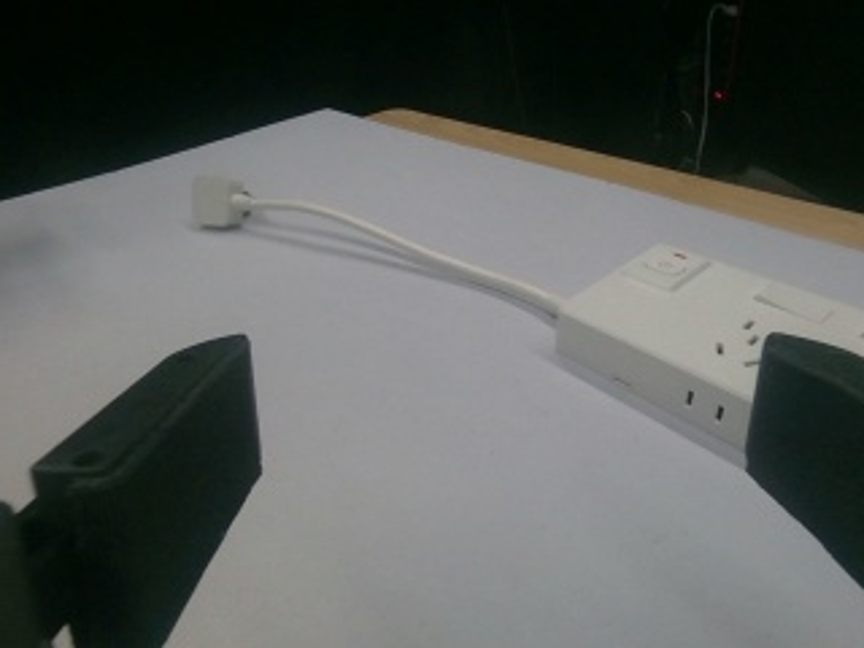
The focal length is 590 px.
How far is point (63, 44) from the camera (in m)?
0.608
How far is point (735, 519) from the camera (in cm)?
19.9
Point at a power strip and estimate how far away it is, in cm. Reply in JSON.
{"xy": [668, 325], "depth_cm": 25.3}
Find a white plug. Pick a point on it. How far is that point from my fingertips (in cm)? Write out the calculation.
Where the fingertips would meet: pixel (485, 358), depth ~ 11.2 cm
White plug: pixel (220, 193), depth ~ 42.3 cm
Ahead = object depth - fingertip depth = 42.3 - 11.2 = 31.1 cm
Right of the fingertips ~ -16.7 cm
Down from the fingertips ~ -10.1 cm
Distance = sqrt(ahead**2 + right**2 + down**2) = sqrt(31.1**2 + (-16.7)**2 + (-10.1)**2) = 36.7 cm
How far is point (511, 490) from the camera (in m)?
0.216
